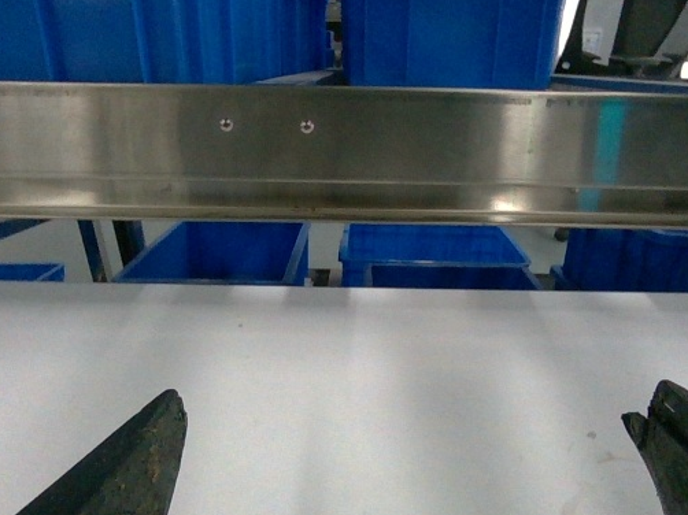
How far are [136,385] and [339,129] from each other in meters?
0.231

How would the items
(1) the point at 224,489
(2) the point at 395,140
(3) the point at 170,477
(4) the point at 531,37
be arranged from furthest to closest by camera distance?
(4) the point at 531,37, (2) the point at 395,140, (1) the point at 224,489, (3) the point at 170,477

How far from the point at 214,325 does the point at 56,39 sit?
0.235m

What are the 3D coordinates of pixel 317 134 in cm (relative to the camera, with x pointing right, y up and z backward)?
(-1.9, 8.7, -40.1)

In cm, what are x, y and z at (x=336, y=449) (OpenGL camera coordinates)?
(-0.5, -12.0, -33.9)

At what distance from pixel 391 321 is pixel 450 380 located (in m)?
0.083

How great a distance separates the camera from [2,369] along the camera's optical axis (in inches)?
16.22

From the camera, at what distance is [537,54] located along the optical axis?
838mm

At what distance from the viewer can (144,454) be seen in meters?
0.082

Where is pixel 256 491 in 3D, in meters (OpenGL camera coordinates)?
(-0.050, -0.134, -0.312)

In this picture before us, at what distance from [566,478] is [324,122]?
28.1 centimetres

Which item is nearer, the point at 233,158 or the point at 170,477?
the point at 170,477

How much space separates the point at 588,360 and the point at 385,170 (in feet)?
0.700

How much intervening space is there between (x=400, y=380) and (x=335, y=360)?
53 mm

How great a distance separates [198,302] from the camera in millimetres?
489

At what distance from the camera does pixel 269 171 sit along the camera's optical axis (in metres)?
0.415

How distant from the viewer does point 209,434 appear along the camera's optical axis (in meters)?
0.351

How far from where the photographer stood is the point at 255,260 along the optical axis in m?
1.439

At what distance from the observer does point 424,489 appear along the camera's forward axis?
1.022 feet

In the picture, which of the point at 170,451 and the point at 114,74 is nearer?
the point at 170,451

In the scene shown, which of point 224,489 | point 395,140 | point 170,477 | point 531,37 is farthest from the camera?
point 531,37

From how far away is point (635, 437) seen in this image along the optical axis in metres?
0.094

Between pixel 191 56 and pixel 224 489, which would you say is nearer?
pixel 224 489
